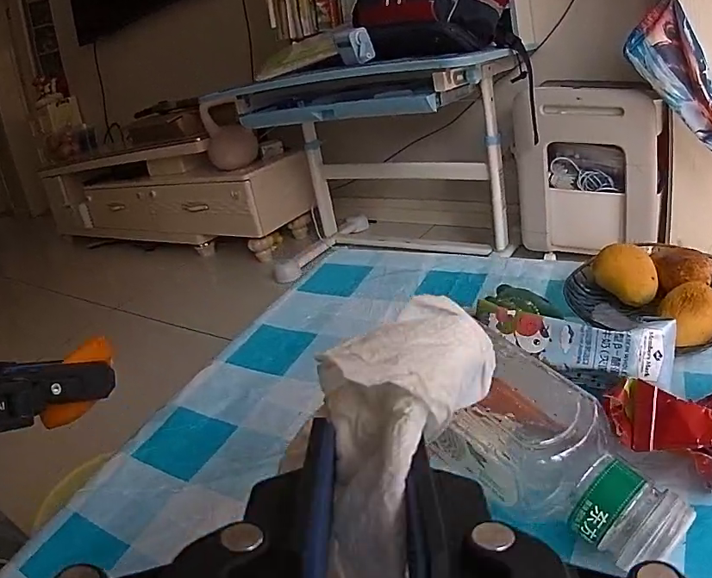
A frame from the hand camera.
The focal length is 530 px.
1. I'm trying to figure out how much farther back the point at <176, 146> is than the point at <299, 68>. Any idea (centimeters)? Roughly is fine.
Just about 45 cm.
2. Can you estimate how far the point at <570, 151> is from the point at <590, 42> (centimeters)? Roughly is fine.
It's about 34 cm.
3. Is the point at <619, 499> at less than 36 cm from the camera? True or false?
True.
